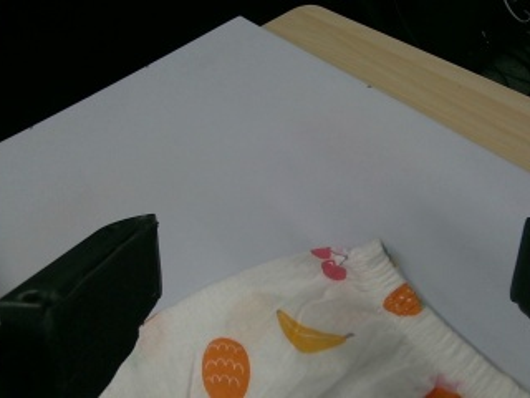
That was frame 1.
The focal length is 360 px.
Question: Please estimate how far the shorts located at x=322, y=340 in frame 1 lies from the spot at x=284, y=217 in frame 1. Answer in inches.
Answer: I'd say 3.4 inches.

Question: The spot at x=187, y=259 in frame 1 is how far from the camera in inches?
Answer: The camera is 9.4 inches from the spot at x=187, y=259 in frame 1.

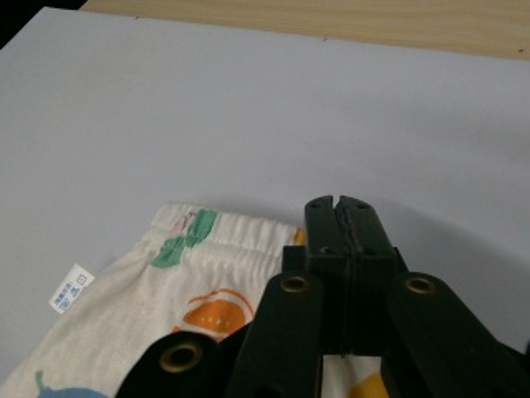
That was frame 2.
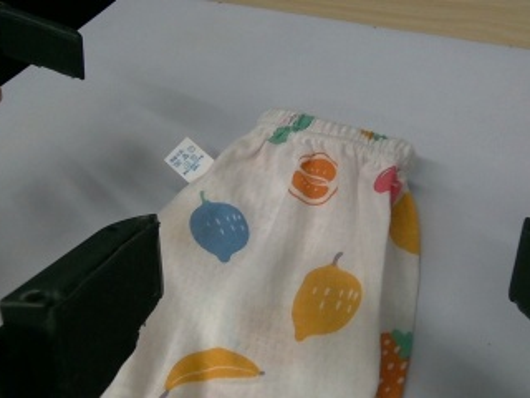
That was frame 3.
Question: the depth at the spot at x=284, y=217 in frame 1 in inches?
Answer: Close to 9.6 inches.

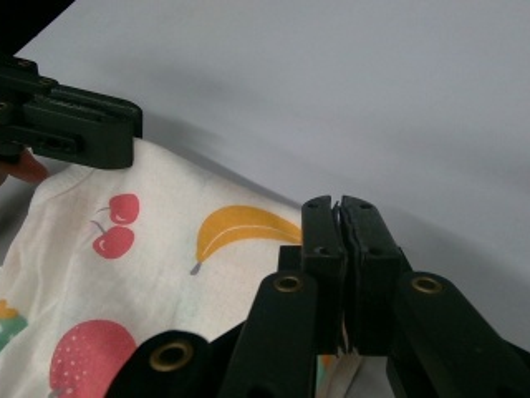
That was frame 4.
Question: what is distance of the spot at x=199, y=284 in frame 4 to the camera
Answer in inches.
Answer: The spot at x=199, y=284 in frame 4 sits about 4.6 inches away.

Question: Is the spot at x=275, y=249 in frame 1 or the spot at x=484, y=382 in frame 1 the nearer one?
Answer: The spot at x=484, y=382 in frame 1, it seems.

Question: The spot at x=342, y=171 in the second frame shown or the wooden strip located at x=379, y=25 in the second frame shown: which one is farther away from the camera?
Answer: Farther: the wooden strip located at x=379, y=25 in the second frame shown

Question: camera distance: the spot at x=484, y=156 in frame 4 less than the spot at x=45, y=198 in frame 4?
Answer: Yes

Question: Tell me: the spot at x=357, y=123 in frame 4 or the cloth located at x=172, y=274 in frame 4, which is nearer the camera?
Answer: The cloth located at x=172, y=274 in frame 4 is closer.

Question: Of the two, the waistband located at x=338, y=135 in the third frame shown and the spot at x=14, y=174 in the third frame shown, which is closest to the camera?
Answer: The waistband located at x=338, y=135 in the third frame shown is nearer.

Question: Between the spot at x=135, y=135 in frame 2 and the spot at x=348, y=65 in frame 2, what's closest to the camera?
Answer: I'd say the spot at x=348, y=65 in frame 2.

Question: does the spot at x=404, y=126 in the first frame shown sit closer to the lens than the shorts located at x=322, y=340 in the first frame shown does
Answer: No

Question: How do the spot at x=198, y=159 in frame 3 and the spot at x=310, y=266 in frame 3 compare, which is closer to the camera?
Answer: It looks like the spot at x=310, y=266 in frame 3 is nearer.

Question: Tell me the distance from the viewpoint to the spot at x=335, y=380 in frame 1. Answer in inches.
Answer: Close to 6.7 inches.

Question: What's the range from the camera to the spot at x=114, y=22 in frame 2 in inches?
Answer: The spot at x=114, y=22 in frame 2 sits about 13.5 inches away.

